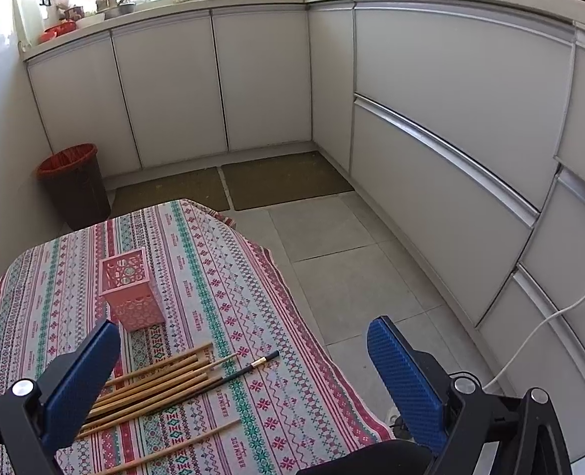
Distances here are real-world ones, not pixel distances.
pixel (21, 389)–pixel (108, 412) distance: 37.2 cm
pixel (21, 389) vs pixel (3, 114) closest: Pixel (21, 389)
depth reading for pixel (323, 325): 75.7 cm
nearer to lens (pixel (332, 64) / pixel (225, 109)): Pixel (332, 64)
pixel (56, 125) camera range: 97.5 cm
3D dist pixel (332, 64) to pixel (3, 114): 122.2 cm
